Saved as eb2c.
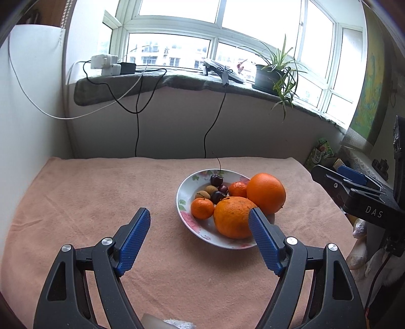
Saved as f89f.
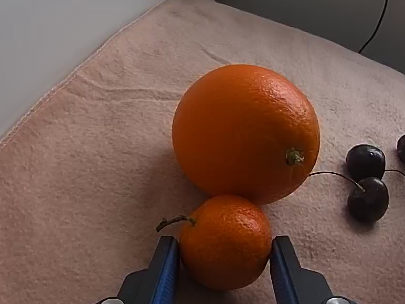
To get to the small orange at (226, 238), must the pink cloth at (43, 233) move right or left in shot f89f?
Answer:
Right
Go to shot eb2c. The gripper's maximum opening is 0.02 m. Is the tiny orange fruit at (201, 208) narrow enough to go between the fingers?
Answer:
No
